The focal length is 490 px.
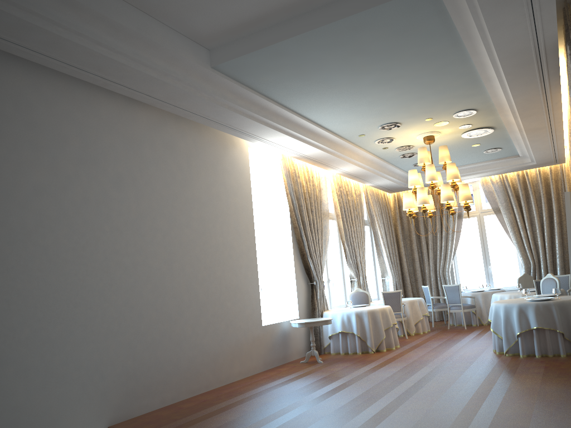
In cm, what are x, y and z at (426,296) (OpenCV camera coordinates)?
(388, 228, 1364)

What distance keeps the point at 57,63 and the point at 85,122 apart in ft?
2.77

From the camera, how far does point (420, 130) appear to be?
1010 cm

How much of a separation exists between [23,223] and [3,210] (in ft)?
0.77

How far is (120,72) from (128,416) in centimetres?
412

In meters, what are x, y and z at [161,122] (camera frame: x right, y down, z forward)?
(-1.83, -1.34, 7.29)

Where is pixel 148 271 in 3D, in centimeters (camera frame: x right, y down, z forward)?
(-184, 77, 663)

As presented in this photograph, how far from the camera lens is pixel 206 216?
25.8ft

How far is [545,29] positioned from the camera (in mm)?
5660

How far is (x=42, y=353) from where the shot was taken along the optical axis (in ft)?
17.0

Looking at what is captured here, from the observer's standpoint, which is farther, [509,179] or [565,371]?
[509,179]

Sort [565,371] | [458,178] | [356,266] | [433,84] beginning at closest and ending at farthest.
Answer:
[565,371] < [433,84] < [458,178] < [356,266]

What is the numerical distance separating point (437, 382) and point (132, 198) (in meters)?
4.71

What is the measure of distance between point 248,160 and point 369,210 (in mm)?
6091

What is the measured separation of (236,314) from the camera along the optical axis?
8170 millimetres

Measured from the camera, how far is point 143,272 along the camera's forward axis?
6.54 meters

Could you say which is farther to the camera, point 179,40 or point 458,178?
point 458,178

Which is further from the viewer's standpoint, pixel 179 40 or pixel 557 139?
pixel 557 139

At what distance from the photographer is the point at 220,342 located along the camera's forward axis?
771cm

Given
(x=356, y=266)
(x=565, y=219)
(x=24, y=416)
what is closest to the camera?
(x=24, y=416)

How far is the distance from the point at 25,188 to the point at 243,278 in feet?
13.3

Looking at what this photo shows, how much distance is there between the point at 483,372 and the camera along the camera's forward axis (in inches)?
271

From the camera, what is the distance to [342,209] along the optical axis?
1239cm
